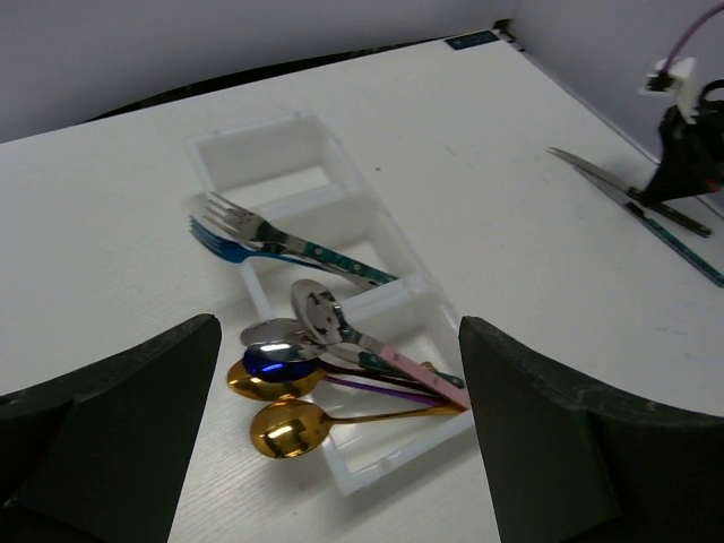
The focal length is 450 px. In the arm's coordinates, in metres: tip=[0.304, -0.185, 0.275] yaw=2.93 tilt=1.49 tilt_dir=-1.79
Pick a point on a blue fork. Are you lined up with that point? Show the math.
Blue fork: at (227, 249)
Spot straight below the gripper: (309, 453)
Offset right in the picture ≈ -0.077 m
Offset up in the picture ≈ 0.154 m
Picture right, in the arm's axes = (cos(yaw), sin(yaw)) = (cos(2.93), sin(2.93)) = (-0.978, 0.210)
Picture up, in the arm's axes = (-sin(yaw), cos(yaw)) = (-0.210, -0.978)
Move = offset right · picture right + offset up · picture up = -0.077 · (-0.978, 0.210) + 0.154 · (-0.210, -0.978) = (0.043, -0.167) m
New position = tip + move = (0.304, -0.185) + (0.043, -0.167) = (0.347, -0.352) m
Distance to move = √(0.043² + (-0.167)²) = 0.172 m
Lined up (within 0.02 m)? 0.172 ≥ 0.02, so no
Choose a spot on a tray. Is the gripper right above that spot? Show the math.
Tray: at (285, 169)
Spot straight below the gripper: (309, 453)
Offset right in the picture ≈ -0.047 m
Offset up in the picture ≈ 0.337 m
Picture right, in the arm's axes = (cos(yaw), sin(yaw)) = (cos(2.93), sin(2.93)) = (-0.978, 0.210)
Picture up, in the arm's axes = (-sin(yaw), cos(yaw)) = (-0.210, -0.978)
Move = offset right · picture right + offset up · picture up = -0.047 · (-0.978, 0.210) + 0.337 · (-0.210, -0.978) = (-0.025, -0.339) m
New position = tip + move = (0.304, -0.185) + (-0.025, -0.339) = (0.279, -0.524) m
Distance to move = √((-0.025)² + (-0.339)²) = 0.340 m
Lined up (within 0.02 m)? 0.340 ≥ 0.02, so no
